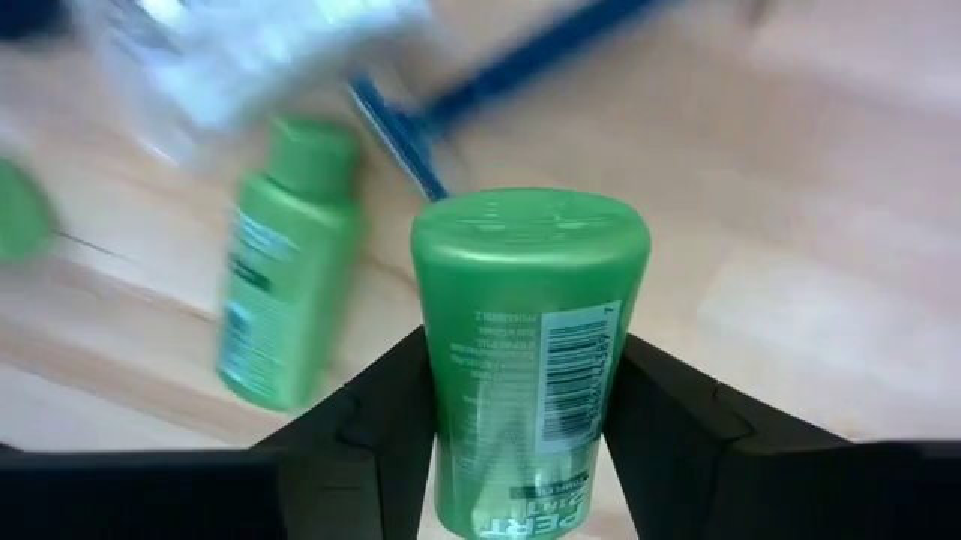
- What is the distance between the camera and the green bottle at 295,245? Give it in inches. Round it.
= 6
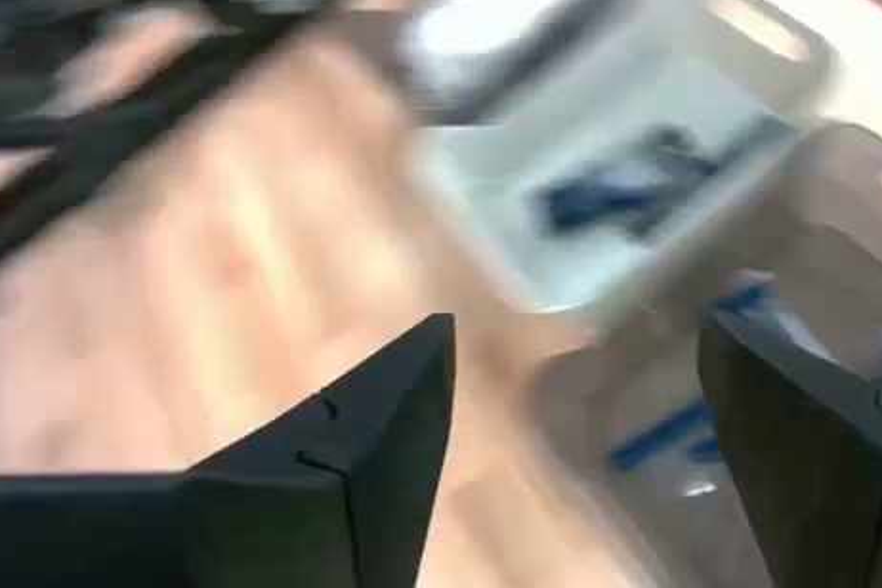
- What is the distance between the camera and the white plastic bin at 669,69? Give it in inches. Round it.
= 15
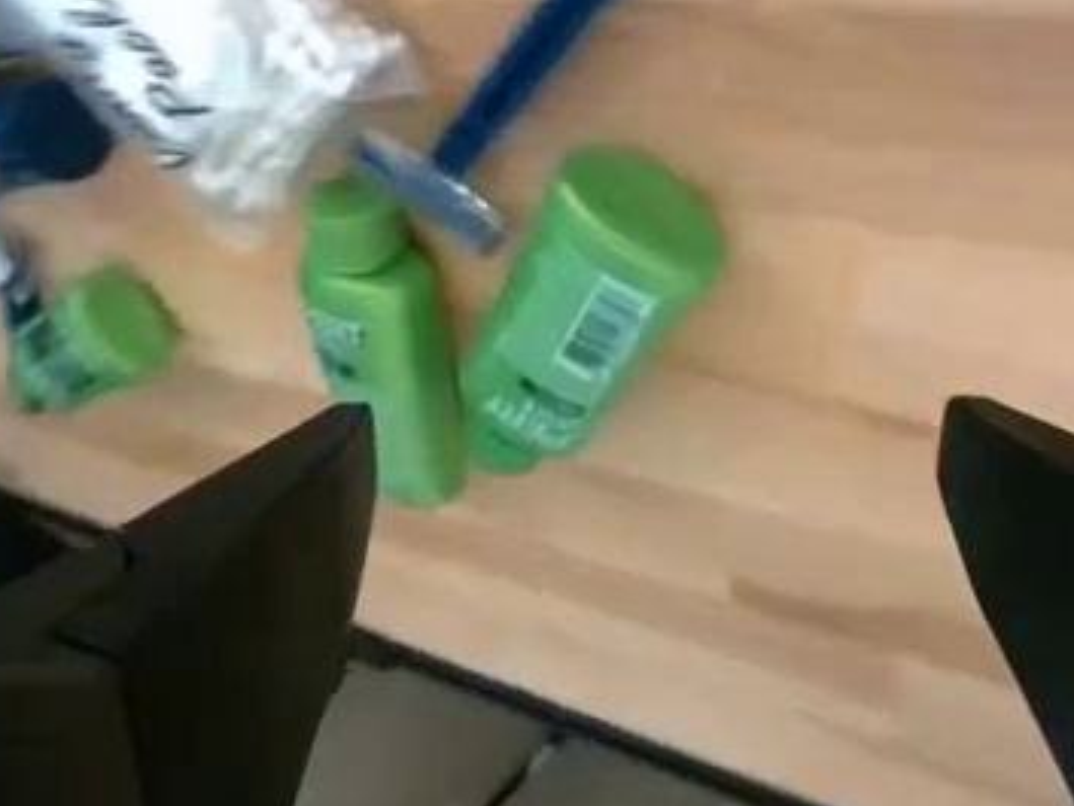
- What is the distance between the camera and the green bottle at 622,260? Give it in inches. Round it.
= 7
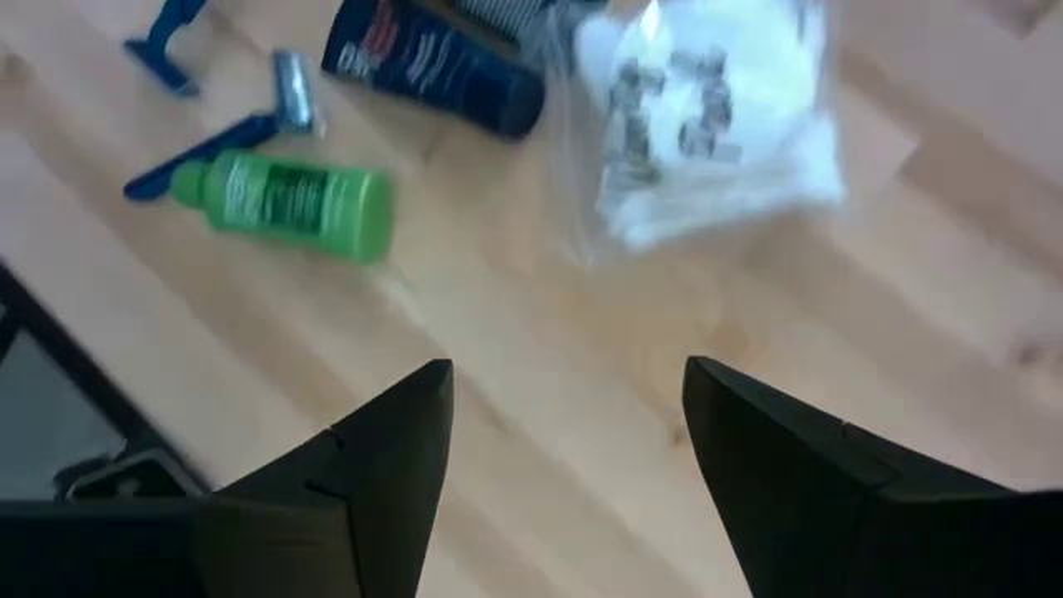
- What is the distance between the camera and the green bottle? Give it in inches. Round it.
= 8
